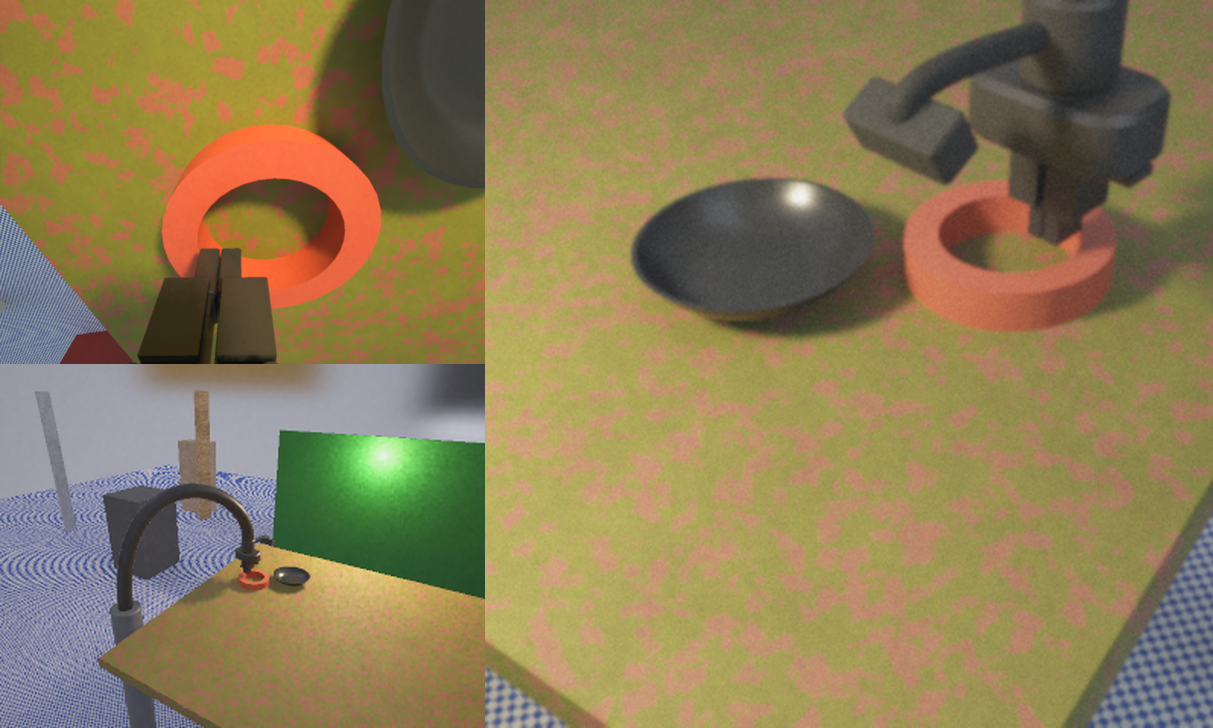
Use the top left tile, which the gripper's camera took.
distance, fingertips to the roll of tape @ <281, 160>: 6cm.
